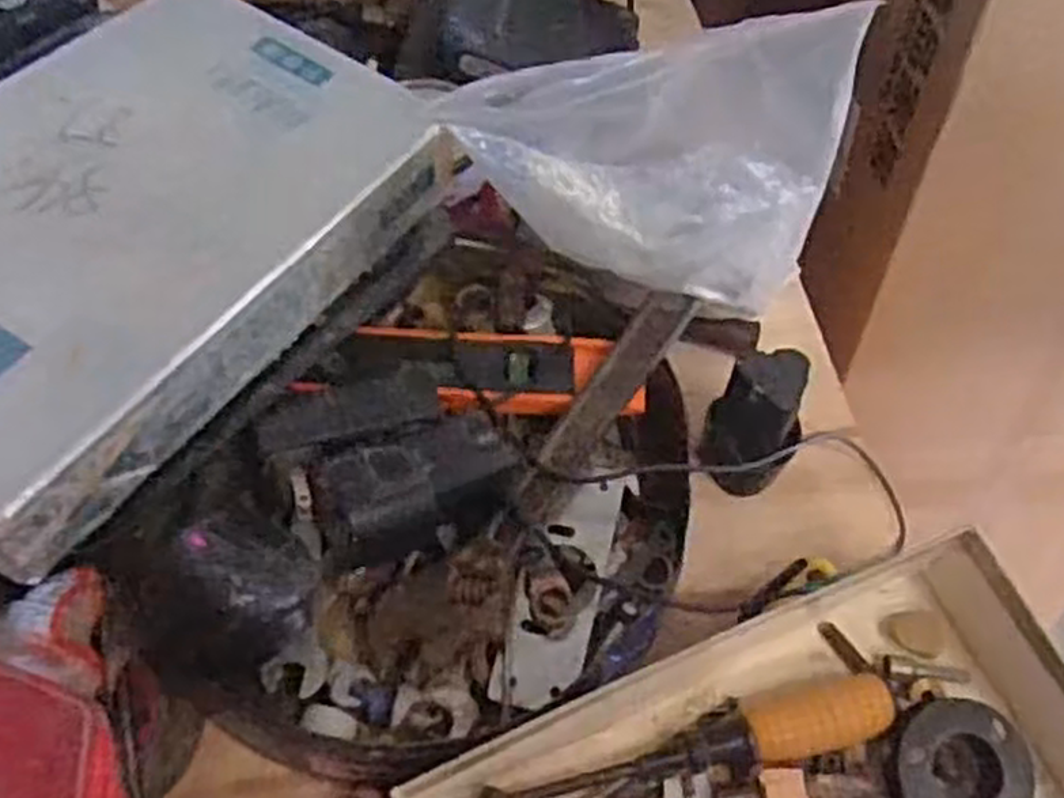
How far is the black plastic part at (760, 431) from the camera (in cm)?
54.1
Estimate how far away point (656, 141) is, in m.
0.47
